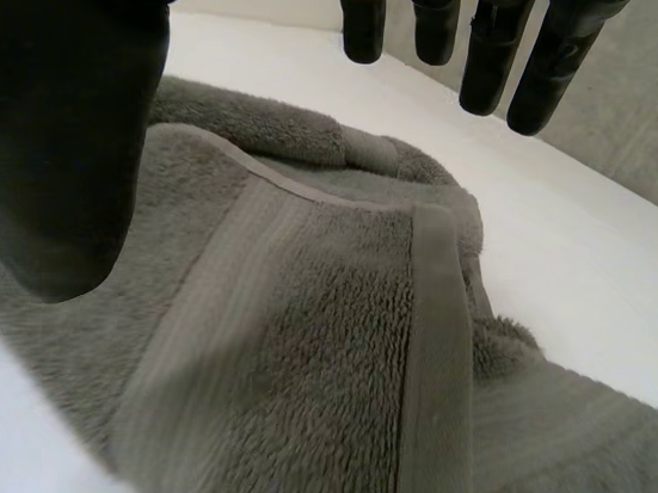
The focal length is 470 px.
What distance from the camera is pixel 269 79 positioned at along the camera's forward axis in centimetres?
57.9

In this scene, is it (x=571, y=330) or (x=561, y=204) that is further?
(x=561, y=204)

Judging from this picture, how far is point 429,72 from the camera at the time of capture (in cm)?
78.9

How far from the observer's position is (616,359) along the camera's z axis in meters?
0.314

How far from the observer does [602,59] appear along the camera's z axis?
0.581 meters

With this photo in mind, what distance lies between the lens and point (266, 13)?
2.652ft

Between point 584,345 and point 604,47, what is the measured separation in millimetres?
448

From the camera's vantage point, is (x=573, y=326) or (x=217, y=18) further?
(x=217, y=18)

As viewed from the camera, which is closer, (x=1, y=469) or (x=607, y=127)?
(x=1, y=469)

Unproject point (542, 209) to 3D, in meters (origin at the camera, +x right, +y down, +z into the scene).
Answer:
(0.220, -0.038, 0.475)

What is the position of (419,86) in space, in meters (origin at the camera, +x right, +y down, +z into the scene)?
(0.141, -0.249, 0.721)

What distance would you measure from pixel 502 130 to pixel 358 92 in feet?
0.683

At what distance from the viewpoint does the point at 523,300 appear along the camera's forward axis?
0.345 metres

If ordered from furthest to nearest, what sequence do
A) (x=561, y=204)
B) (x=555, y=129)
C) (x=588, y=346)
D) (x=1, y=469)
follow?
(x=555, y=129) > (x=561, y=204) > (x=588, y=346) > (x=1, y=469)

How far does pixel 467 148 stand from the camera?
1.819 ft

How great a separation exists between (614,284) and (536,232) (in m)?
0.079

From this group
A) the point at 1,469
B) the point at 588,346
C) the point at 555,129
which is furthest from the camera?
the point at 555,129

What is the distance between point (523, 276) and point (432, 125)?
279 millimetres

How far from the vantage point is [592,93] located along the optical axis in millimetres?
598

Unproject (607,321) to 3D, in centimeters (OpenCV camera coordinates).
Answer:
(21.0, 5.7, 34.8)

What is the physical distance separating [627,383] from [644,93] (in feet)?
1.385

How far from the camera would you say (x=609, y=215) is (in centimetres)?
50.5

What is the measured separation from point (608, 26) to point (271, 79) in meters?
0.428
